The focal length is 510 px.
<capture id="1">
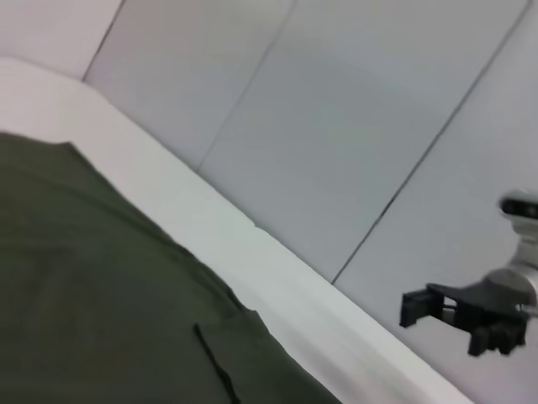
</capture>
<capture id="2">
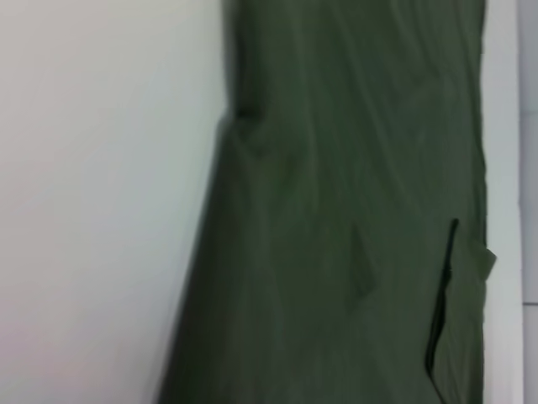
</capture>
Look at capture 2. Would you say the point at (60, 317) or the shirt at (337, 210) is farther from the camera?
the shirt at (337, 210)
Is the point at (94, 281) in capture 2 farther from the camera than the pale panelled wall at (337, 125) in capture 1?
no
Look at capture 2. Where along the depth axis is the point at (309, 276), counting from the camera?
281 mm
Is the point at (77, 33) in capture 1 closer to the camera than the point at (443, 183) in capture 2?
no
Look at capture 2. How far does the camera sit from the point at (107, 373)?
173 mm
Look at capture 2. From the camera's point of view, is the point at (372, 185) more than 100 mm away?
yes
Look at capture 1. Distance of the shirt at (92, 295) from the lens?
458 mm
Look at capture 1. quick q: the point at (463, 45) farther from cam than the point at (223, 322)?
yes
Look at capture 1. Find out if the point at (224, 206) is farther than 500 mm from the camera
yes
